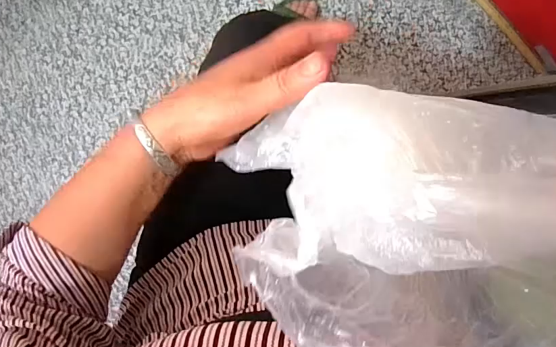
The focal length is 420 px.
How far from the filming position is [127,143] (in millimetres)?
282

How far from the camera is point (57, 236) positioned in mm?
272

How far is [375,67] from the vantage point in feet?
2.975

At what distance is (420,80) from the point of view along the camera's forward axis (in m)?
0.913

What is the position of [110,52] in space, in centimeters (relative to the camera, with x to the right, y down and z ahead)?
(-37.6, -26.5, 84.2)

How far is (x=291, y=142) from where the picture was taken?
0.888ft

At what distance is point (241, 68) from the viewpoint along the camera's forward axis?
11.20 inches

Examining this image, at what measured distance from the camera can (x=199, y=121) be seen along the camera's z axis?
0.275 meters

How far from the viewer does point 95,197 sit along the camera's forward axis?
0.277 metres

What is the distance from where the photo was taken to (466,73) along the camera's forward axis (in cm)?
92.6
